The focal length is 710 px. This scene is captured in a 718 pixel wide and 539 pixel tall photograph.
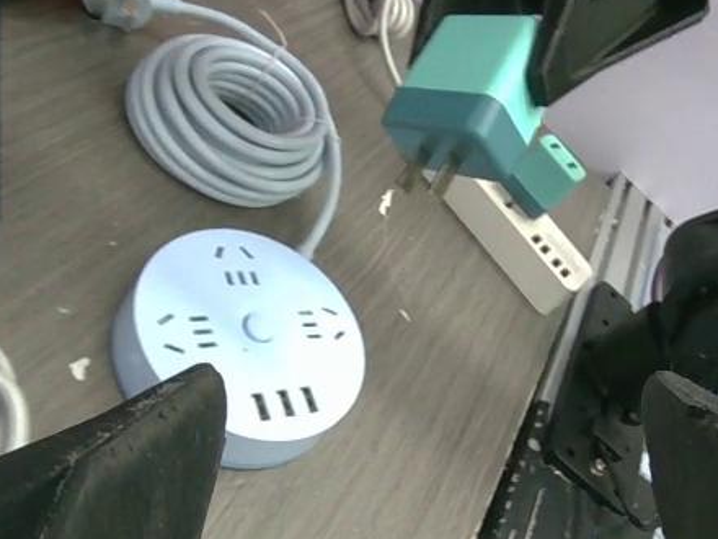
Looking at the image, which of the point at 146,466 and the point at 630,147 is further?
the point at 630,147

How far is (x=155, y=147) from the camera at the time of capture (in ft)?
1.213

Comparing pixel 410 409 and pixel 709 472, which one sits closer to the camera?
pixel 709 472

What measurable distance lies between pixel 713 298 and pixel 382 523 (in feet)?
0.726

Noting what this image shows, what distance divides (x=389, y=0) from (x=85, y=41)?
264 mm

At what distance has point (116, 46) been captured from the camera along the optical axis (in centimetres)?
41.9

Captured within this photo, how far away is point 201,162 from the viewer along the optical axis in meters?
0.369

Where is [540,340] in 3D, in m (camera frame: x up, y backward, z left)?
(-0.049, -0.475, -0.126)

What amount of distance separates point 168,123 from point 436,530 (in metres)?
0.241

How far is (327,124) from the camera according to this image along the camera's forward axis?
0.413 m

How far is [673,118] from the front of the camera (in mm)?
670

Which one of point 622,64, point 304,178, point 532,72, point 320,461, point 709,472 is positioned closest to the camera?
point 709,472

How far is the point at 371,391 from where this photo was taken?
1.214ft

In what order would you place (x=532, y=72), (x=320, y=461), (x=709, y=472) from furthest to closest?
(x=320, y=461), (x=532, y=72), (x=709, y=472)

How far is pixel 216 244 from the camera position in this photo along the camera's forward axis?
1.090ft

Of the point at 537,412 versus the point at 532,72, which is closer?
the point at 532,72

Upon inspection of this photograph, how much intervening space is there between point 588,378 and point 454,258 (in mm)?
121

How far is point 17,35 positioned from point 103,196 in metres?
0.104

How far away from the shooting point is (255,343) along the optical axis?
31.1 cm

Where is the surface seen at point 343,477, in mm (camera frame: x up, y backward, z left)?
(-97, -329, 7)

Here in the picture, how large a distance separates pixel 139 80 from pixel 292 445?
0.673 ft

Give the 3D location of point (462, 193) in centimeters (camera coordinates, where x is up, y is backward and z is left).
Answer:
(5.3, -49.8, -7.4)

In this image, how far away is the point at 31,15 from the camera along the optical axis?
0.398 meters
